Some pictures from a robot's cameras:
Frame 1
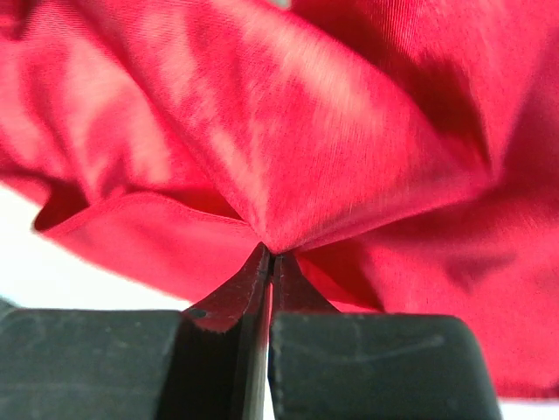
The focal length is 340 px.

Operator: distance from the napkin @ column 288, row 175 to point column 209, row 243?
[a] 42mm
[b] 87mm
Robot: [b] 87mm
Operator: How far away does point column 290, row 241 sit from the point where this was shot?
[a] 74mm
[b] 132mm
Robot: [b] 132mm
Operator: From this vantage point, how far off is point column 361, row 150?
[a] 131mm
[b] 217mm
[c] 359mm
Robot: [a] 131mm
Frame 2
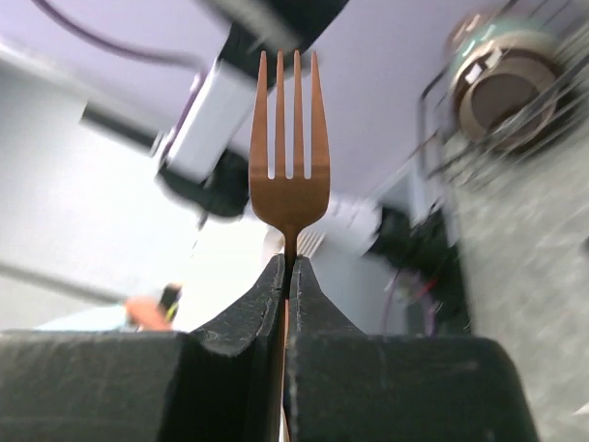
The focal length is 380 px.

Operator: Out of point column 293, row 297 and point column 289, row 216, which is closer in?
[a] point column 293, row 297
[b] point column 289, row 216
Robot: [a] point column 293, row 297
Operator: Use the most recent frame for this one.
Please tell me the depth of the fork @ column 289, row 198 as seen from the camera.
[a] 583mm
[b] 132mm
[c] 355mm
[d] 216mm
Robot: [b] 132mm
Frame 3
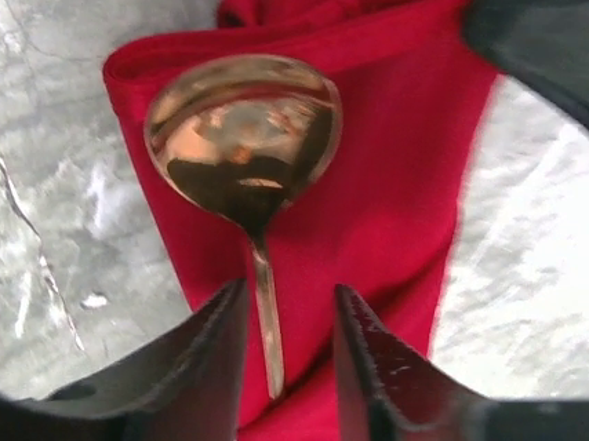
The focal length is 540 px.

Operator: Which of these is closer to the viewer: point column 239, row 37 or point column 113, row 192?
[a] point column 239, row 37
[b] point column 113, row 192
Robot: [a] point column 239, row 37
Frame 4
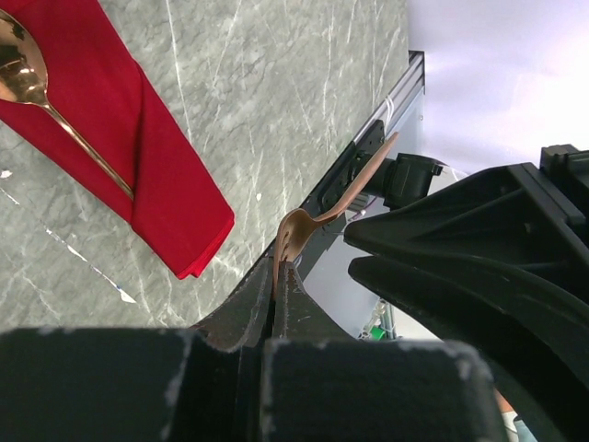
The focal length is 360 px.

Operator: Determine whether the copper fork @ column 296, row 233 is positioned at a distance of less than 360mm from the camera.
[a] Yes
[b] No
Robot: [a] Yes
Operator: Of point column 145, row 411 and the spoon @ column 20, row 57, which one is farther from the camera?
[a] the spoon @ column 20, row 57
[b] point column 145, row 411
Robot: [a] the spoon @ column 20, row 57
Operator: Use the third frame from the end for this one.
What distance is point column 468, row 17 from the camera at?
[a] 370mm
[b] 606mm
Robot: [b] 606mm
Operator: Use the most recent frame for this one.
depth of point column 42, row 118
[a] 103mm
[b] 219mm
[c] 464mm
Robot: [b] 219mm
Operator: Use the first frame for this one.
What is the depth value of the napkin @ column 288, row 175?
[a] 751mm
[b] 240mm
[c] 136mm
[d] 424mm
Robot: [c] 136mm
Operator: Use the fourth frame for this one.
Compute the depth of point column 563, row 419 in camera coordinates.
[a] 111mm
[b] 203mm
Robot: [a] 111mm
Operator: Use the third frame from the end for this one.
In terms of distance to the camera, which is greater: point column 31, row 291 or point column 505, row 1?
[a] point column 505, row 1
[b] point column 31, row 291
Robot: [b] point column 31, row 291
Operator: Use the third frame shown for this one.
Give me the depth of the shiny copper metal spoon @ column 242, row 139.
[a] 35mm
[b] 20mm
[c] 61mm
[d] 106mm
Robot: [d] 106mm
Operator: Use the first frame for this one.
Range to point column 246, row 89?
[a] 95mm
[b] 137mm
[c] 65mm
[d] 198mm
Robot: [b] 137mm
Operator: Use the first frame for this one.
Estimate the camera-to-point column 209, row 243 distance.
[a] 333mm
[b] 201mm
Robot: [b] 201mm
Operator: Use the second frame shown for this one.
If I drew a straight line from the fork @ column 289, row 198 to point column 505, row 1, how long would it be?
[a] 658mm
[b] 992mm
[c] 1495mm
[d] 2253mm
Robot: [a] 658mm
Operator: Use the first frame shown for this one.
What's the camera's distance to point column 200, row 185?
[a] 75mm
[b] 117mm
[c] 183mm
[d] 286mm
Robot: [c] 183mm
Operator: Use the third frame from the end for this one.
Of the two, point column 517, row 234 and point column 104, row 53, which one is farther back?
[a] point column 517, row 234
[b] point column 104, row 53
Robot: [b] point column 104, row 53
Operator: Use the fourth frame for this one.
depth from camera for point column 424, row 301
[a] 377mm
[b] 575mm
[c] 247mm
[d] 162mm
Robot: [d] 162mm
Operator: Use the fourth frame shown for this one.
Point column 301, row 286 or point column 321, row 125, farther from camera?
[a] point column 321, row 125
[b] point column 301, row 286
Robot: [a] point column 321, row 125
